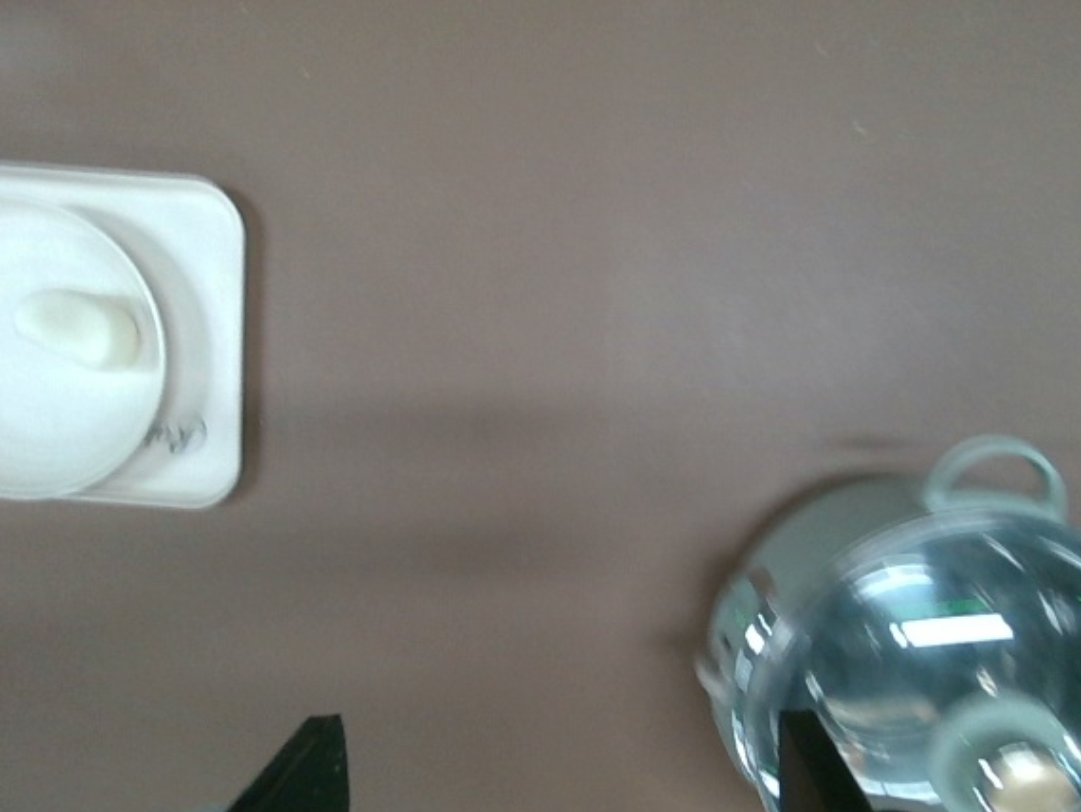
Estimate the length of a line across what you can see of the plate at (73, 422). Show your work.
Actual size ≈ 18.4 cm
Edges: (83, 219), (83, 488)
Size in the image = 488 - 219 = 269 px
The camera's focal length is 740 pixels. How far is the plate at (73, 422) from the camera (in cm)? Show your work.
Distance = focal length · actual size / size in the image = 740 · 18.4 / 269 = 50.6 cm
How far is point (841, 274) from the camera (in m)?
0.488
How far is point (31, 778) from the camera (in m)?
0.544
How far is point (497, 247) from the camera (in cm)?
49.1
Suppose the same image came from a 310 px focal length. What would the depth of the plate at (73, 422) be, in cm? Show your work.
Distance = focal length · actual size / size in the image = 310 · 18.4 / 269 = 21.2 cm
